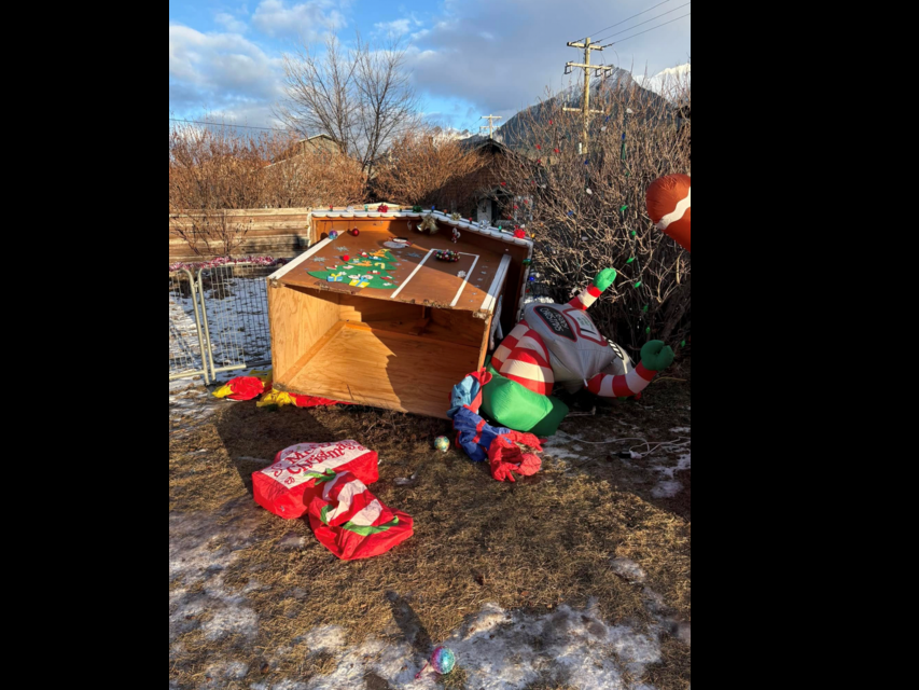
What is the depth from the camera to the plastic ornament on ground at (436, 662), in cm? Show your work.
Edges: (443, 645), (419, 678)
Real size across the view: about 19.9 cm
Size in pixels = sqrt((443 - 419)^2 + (678 - 645)^2) = 41 px
Focal length: about 530 px
Distance = focal length * real size / size in pixels = 530 * 19.9 / 41 = 257.2 cm
